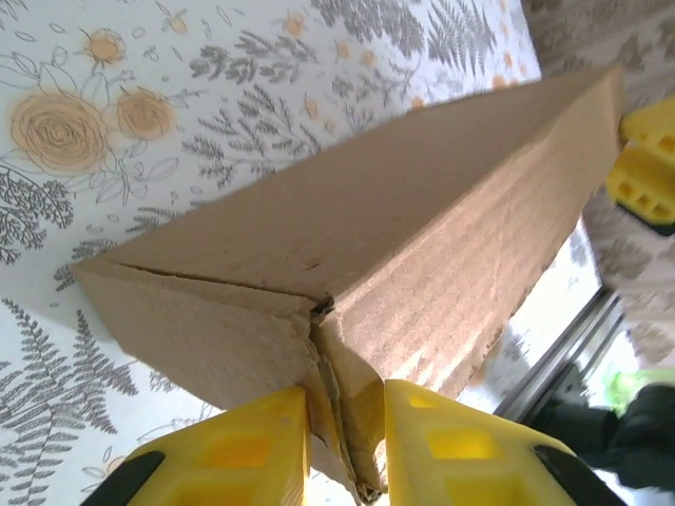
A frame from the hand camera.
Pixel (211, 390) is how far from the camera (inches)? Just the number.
5.5
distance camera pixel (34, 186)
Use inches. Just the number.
7.5
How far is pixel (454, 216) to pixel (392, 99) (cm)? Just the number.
28.2
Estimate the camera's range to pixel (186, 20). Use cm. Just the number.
24.9
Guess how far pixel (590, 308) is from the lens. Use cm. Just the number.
58.4
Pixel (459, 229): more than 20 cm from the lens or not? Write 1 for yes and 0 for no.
0
